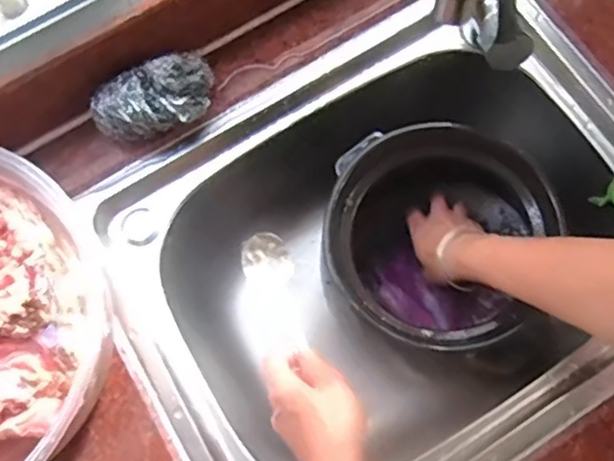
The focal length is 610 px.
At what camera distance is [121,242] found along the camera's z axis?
1.873 ft

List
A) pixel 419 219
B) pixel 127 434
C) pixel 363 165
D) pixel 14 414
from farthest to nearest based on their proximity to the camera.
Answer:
pixel 419 219
pixel 363 165
pixel 127 434
pixel 14 414

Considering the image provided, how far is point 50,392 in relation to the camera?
45.1 cm

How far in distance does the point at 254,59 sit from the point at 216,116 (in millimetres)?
69

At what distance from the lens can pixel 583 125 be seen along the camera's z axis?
0.565 meters

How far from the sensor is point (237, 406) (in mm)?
643

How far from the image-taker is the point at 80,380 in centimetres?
45.7

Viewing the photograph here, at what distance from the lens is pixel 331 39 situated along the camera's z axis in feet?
1.951

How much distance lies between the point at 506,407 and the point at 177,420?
0.276 metres

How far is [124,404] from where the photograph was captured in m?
0.510

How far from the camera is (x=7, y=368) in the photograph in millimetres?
450

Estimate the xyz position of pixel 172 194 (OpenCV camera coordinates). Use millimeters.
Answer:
(-130, -35, 596)

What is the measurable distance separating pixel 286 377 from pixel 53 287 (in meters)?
0.190

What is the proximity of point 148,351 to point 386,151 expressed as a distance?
28.3 cm

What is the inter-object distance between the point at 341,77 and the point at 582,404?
1.209 feet

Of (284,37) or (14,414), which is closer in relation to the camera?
(14,414)

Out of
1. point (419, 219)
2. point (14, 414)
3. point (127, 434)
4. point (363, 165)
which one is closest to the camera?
point (14, 414)

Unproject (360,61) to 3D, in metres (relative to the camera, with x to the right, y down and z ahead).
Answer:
(0.053, -0.167, 0.597)

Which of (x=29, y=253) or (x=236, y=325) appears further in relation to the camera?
(x=236, y=325)

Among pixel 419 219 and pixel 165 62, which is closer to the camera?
pixel 165 62

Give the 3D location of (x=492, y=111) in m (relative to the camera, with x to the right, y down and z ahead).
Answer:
(0.215, -0.138, 0.692)

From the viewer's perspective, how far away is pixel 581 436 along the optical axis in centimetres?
46.6

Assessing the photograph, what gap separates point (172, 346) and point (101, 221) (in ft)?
0.440
